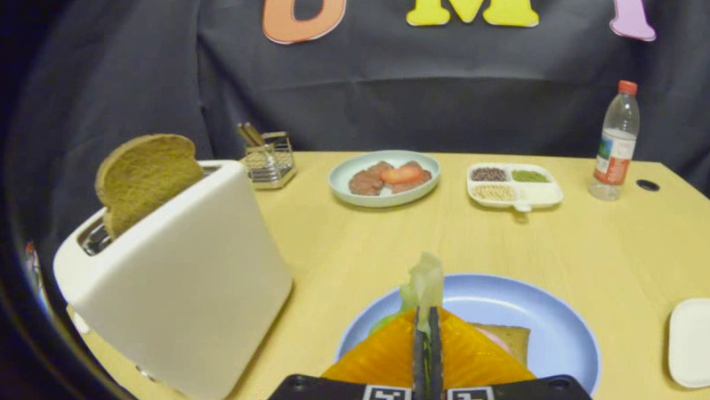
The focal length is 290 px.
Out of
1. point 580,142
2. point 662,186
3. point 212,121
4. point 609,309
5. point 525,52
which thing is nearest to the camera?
point 609,309

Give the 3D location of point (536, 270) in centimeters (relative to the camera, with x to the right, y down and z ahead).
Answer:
(19.3, 9.4, 26.2)

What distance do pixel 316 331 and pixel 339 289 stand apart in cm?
6.7

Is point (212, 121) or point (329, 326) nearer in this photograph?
point (329, 326)

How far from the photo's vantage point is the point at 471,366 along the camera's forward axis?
0.080 m

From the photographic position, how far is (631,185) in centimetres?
36.9

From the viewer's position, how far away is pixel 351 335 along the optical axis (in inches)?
8.29

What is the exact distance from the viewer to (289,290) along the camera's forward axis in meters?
0.285

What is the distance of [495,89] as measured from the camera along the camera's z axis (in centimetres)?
61.5

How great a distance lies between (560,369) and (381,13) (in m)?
0.865

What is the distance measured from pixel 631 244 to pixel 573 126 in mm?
510

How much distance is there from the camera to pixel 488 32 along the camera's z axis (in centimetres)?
54.9

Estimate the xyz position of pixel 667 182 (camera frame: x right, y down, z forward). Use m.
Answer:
(0.672, -0.034, 0.341)

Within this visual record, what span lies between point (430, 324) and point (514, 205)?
32.7cm

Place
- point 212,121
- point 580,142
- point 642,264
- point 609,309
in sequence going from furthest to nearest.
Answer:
point 212,121 → point 580,142 → point 642,264 → point 609,309

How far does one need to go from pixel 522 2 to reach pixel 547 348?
832 millimetres

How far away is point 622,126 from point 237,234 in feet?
1.723

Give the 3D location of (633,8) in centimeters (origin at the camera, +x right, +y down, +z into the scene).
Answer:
(69.1, -62.0, 29.9)

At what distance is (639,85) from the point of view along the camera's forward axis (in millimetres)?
428

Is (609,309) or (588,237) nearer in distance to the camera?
(609,309)

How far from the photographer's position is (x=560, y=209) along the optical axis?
35.6cm

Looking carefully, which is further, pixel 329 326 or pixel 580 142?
pixel 580 142

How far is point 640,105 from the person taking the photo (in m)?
0.457
